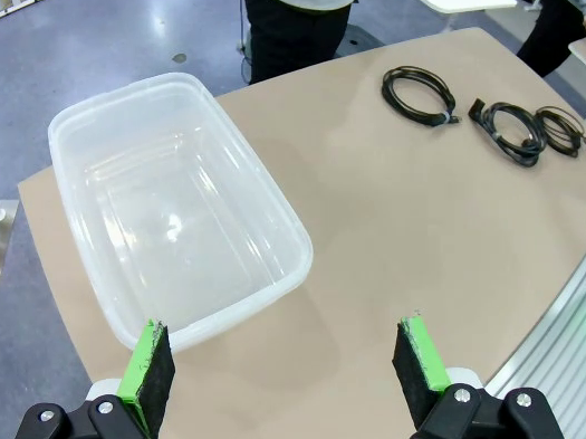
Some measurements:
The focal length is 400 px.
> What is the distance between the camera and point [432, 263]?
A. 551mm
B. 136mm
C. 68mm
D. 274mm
A
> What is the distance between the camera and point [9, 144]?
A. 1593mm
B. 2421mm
A
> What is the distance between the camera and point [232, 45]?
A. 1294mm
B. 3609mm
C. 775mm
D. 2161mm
D
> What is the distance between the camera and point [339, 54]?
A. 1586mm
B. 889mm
A
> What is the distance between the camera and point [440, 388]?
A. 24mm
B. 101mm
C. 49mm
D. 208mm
B
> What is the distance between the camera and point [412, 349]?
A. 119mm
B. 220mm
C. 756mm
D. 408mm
A
